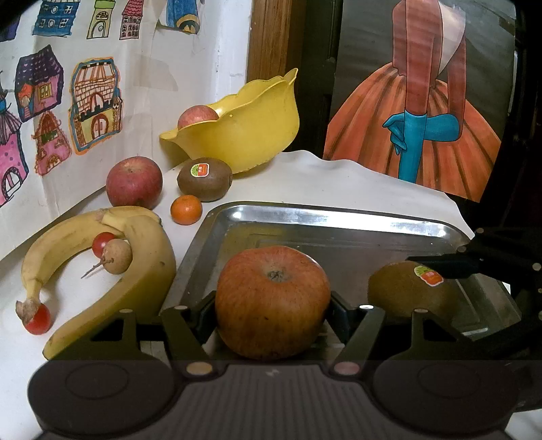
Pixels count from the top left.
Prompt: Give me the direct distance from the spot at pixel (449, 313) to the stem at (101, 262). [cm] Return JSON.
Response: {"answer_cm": 25.2}

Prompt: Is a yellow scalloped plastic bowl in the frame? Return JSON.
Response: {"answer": true}

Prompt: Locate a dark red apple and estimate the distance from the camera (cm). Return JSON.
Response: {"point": [134, 181], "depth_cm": 23.0}

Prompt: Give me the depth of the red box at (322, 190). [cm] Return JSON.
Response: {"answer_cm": null}

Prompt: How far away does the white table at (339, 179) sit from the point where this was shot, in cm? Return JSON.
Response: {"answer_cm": 39.4}

